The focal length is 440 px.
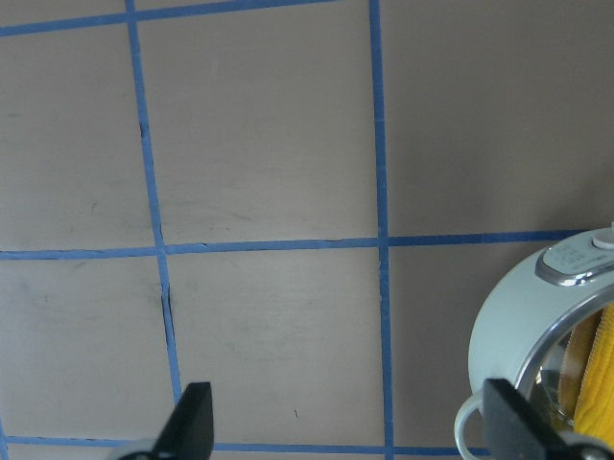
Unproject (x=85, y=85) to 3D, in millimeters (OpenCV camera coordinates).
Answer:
(-234, -149, 460)

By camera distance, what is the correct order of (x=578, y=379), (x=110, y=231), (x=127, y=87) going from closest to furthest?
(x=578, y=379), (x=127, y=87), (x=110, y=231)

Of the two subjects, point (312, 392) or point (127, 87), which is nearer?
point (127, 87)

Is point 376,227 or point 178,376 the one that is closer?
point 376,227

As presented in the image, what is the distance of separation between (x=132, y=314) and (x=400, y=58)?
1.292 feet

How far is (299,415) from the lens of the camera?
1.640 feet

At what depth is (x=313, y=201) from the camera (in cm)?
45.6

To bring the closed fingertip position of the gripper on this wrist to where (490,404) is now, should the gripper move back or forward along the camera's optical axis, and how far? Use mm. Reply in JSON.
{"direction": "back", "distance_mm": 22}

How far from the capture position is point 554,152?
1.385 feet

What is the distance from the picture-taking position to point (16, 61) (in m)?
0.46

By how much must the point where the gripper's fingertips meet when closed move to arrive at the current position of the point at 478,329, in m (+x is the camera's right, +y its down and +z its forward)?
(0.146, 0.036, 0.258)

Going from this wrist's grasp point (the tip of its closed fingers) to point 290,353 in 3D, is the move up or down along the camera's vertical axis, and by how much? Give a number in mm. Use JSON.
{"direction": "down", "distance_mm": 78}

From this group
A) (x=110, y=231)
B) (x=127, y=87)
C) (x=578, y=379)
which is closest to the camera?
(x=578, y=379)

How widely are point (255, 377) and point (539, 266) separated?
1.028 feet

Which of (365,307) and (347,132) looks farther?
(365,307)

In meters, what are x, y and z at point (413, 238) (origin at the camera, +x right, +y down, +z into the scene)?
(0.104, 0.009, 0.451)

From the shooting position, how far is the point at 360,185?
0.45 m

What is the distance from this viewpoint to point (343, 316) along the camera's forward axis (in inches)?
18.65

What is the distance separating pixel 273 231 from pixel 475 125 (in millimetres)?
225

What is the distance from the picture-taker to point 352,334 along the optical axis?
0.48 metres

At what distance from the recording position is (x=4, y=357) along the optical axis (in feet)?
1.74

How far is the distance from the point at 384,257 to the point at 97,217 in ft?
1.03

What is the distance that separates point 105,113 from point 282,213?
8.38 inches

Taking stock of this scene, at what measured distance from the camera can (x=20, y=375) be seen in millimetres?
531

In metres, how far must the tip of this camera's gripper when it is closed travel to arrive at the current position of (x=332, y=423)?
0.37

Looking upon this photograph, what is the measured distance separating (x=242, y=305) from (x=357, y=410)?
0.17m

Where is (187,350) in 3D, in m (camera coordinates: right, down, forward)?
(-0.139, 0.137, 0.501)
